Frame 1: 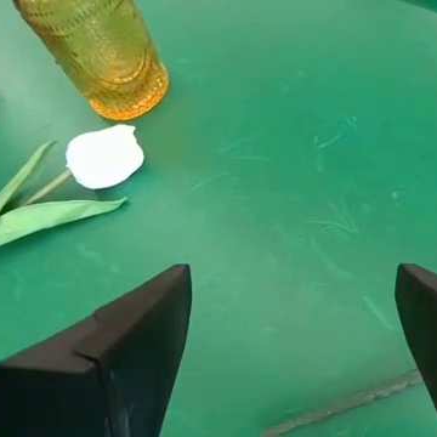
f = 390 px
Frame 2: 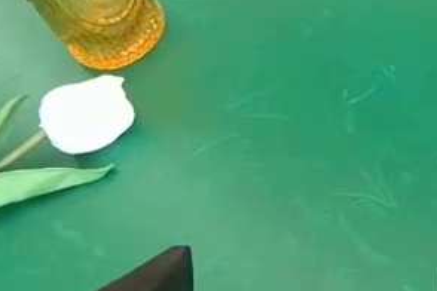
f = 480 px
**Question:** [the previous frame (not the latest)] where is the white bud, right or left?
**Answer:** left

